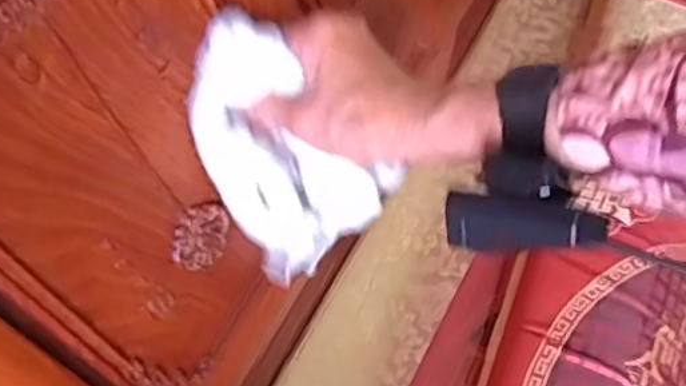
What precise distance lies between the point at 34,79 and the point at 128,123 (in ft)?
0.192

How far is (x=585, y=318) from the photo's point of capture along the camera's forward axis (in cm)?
50.6

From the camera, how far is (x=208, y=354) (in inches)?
18.61

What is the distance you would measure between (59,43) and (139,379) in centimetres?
18.7

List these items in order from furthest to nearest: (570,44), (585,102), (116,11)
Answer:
(570,44), (116,11), (585,102)

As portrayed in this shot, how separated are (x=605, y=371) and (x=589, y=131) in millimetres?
234

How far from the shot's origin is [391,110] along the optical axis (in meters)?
0.372

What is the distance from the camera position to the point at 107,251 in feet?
1.245

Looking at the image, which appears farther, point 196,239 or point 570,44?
point 570,44

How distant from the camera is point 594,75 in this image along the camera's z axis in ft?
1.060

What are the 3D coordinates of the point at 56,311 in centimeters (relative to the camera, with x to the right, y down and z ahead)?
(-13.7, 5.7, 35.7)

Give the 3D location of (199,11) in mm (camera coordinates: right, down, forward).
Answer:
(-76, -95, 404)

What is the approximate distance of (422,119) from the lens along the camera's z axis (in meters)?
0.367

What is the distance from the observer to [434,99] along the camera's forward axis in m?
0.366

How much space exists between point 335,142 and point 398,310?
287mm

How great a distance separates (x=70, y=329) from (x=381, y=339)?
1.027ft

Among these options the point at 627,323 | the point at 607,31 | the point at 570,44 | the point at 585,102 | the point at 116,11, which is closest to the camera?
the point at 585,102

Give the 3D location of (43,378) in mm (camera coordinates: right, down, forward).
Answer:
(-140, 87, 346)

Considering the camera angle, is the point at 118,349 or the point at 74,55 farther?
the point at 118,349

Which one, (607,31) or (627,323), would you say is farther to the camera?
(607,31)

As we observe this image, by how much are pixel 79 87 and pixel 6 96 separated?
0.038m

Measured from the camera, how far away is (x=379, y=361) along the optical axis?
613mm

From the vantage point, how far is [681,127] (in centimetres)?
29.4
